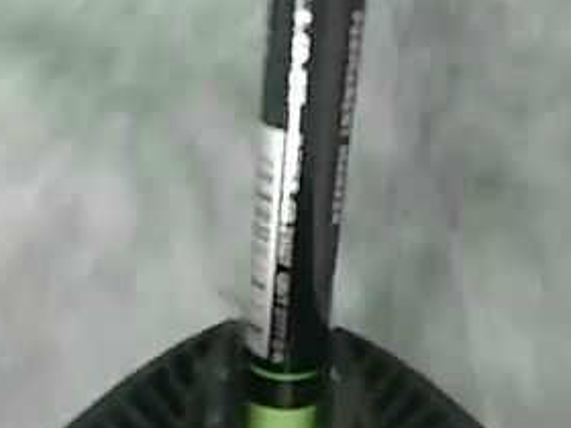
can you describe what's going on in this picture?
a black pen-like object with printed text, a pale label and some bright green near the bottom is standing upright between two dark, ridged gripper fingers. behind it is a blurry, mottled grey-green surface.
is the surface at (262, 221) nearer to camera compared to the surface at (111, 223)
Yes.
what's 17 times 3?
51
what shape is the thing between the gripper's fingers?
a long, thin cylinder
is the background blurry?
yes, it is
